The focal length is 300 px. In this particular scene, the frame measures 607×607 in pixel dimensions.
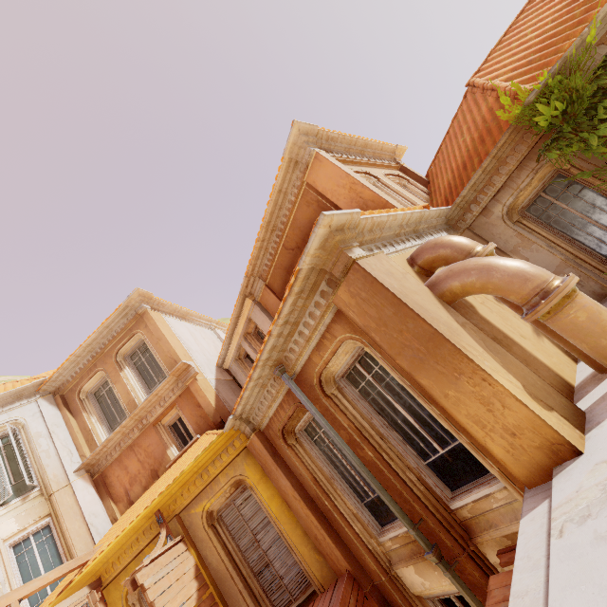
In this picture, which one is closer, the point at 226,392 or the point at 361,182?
the point at 361,182

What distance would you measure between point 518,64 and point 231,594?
1406 centimetres

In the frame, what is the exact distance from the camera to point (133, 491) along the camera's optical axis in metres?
11.0

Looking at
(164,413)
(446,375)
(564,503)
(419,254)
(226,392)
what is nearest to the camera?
(564,503)

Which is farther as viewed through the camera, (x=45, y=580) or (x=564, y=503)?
(x=45, y=580)

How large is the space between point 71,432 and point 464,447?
14.1 metres

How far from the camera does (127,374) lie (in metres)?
12.4

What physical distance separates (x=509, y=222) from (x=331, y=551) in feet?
28.2

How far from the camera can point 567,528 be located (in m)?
2.49

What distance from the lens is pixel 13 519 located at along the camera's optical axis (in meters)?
10.0

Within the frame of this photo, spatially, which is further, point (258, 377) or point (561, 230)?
point (561, 230)

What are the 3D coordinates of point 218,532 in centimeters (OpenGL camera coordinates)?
(-219, -591, -784)

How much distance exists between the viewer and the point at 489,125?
24.5ft

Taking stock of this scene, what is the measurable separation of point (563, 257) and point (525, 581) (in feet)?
22.2

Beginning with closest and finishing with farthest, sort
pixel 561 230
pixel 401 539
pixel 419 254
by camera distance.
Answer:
pixel 419 254, pixel 401 539, pixel 561 230

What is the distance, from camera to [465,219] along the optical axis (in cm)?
784

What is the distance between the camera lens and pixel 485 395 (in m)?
3.57

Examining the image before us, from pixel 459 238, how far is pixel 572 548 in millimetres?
3879

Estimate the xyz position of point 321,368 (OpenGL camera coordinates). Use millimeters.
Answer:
(327, -1210, -5652)

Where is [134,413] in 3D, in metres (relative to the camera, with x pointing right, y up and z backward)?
(-6.24, -4.08, -11.20)

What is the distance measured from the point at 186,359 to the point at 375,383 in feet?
29.1

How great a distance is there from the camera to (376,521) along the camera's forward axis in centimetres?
638

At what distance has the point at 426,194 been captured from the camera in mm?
10750
